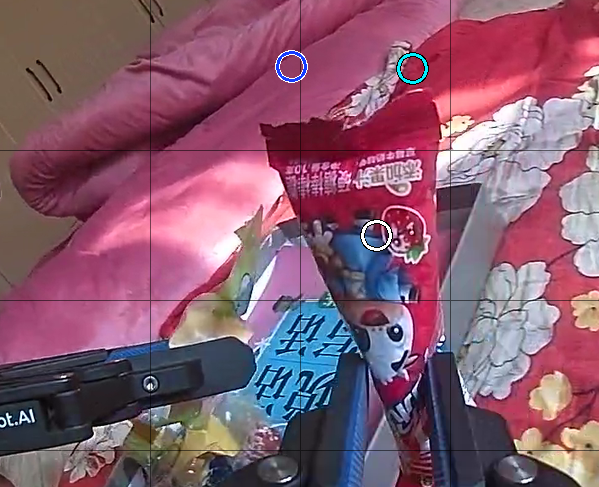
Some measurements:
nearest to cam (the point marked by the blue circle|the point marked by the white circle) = the point marked by the white circle
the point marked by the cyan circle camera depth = 0.68 m
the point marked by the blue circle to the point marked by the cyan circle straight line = 0.24 m
